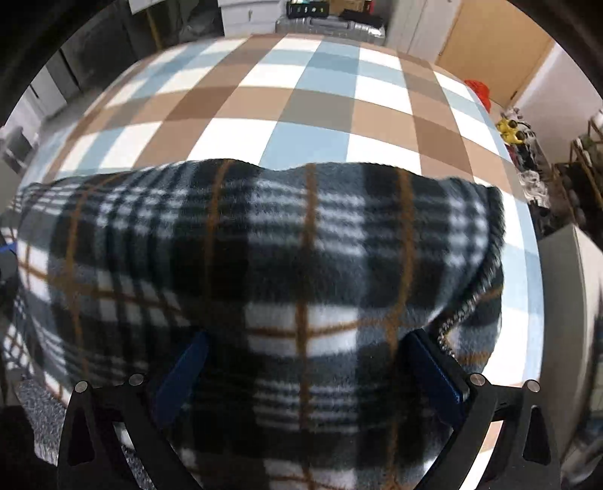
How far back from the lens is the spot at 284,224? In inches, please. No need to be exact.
That's 3 in.

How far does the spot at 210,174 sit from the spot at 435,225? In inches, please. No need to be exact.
4 in

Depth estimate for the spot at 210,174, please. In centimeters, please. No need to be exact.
About 9 cm.

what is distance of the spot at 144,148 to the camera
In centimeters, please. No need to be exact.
Somewhere near 16 cm.

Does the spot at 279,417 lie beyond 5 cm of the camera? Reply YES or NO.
YES

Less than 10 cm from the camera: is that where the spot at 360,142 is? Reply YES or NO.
NO

